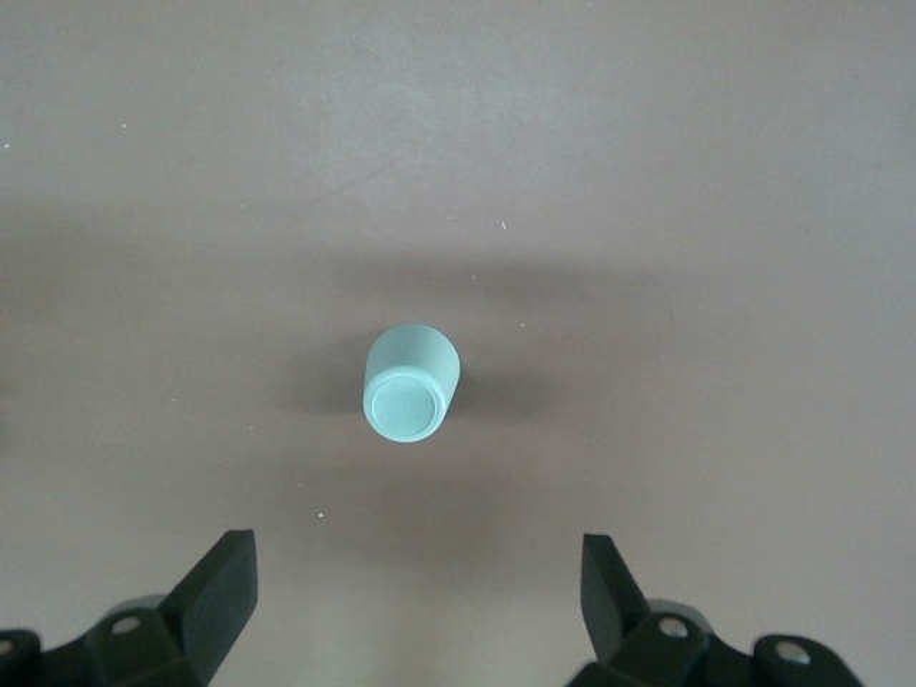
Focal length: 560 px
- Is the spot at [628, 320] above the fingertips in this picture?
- yes
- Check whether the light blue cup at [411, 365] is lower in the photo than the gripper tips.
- no
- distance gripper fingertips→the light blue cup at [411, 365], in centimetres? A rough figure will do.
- 22 centimetres
